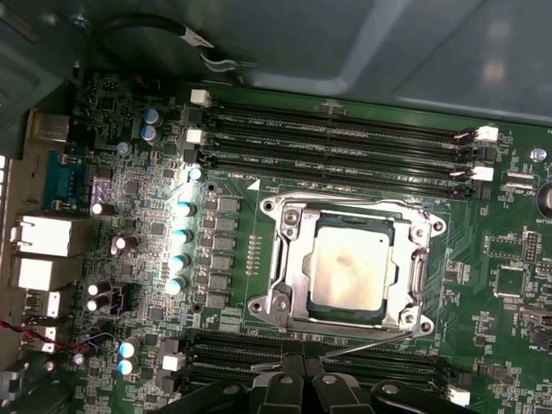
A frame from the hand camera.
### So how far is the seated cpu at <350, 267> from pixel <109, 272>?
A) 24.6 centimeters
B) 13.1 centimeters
B) 13.1 centimeters

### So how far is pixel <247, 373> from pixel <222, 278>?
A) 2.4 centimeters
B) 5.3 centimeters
B) 5.3 centimeters

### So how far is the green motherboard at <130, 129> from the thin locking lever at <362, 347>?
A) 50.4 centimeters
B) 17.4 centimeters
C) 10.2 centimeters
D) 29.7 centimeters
B) 17.4 centimeters

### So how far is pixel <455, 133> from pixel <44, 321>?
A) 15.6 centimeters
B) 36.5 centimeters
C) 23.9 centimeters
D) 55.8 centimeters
C) 23.9 centimeters

